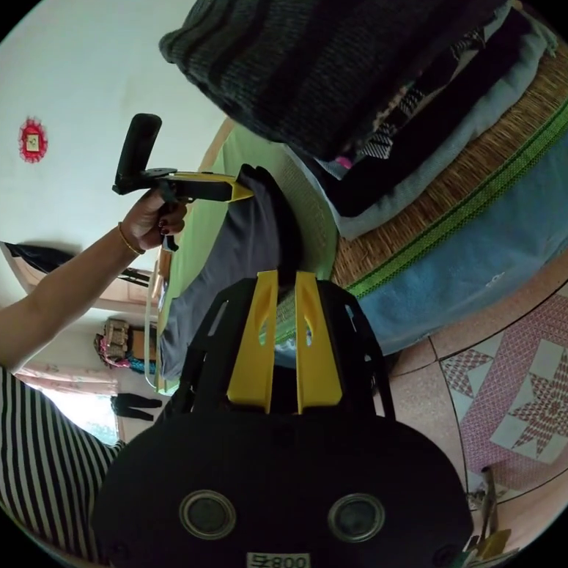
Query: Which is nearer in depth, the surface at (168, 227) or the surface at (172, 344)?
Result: surface at (168, 227)
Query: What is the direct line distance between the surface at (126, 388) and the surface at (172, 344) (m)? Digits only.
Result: 2.667
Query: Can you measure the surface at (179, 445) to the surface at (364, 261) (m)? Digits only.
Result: 0.169
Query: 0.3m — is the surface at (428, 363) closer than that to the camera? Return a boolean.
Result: false
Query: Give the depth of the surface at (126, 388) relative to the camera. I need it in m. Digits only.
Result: 2.183
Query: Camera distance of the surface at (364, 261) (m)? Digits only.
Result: 0.165
